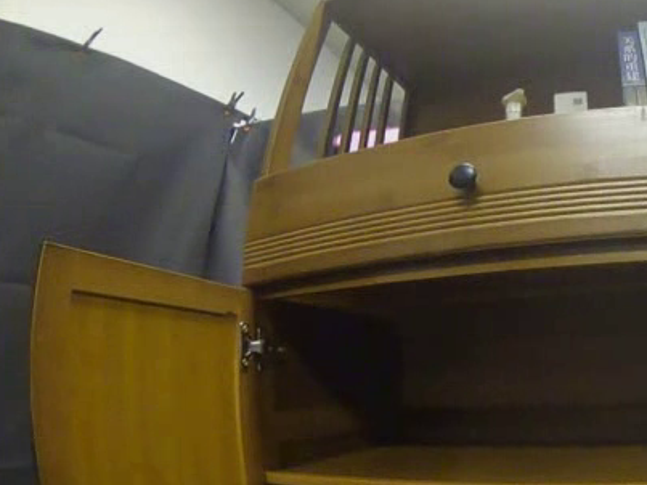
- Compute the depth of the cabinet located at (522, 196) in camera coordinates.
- Roughly 0.412 m.
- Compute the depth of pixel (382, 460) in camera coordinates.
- Roughly 0.559 m.
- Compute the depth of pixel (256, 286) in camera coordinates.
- Roughly 0.562 m.
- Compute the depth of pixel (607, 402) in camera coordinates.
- Roughly 0.589 m.
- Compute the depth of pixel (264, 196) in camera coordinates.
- Roughly 0.591 m.
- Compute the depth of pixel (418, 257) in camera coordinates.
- Roughly 0.455 m.
